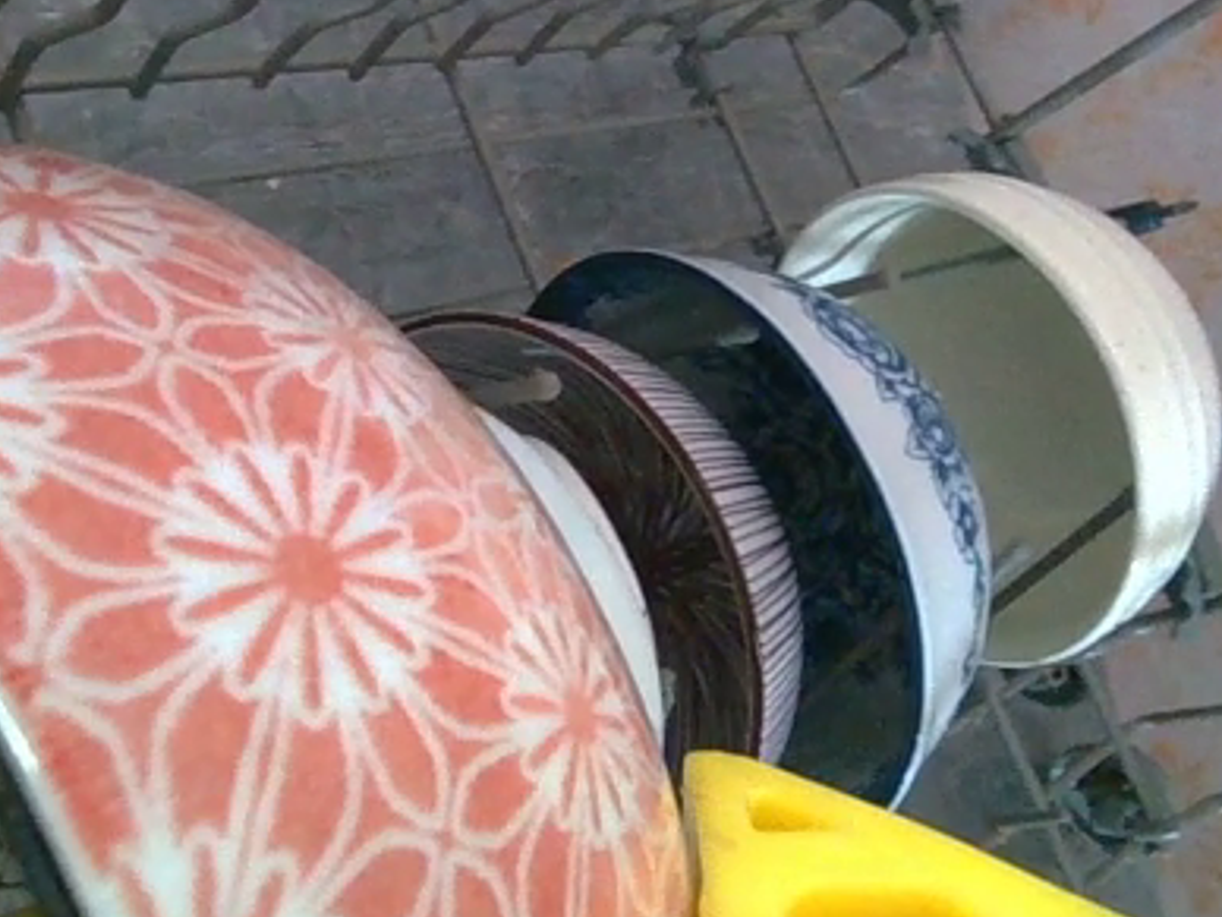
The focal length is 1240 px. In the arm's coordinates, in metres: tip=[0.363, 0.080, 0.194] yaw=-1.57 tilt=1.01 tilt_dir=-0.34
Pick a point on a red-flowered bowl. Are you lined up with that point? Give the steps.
Red-flowered bowl: pixel (231, 650)
Going straight down, the gripper lands at: (115, 914)
Gap right in the image ≈ -0.034 m, after correcting for the viewing angle (in raw pixels, the point is right of the landing spot)
Gap up in the image ≈ 0.002 m
Image right, in the arm's axes = (cos(yaw), sin(yaw)) = (cos(-1.57), sin(-1.57)) = (0.001, -1.000)
Image up, in the arm's axes = (-sin(yaw), cos(yaw)) = (1.000, 0.001)
Move = gap right × image right + gap up × image up = -0.034 × (0.001, -1.000) + 0.002 × (1.000, 0.001) = (0.002, 0.034) m
New position = tip + move = (0.363, 0.080) + (0.002, 0.034) = (0.365, 0.114) m
Length of the move = √(0.002² + 0.034²) = 0.034 m
Lined up (within 0.02 m)? 0.034 ≥ 0.02, so no
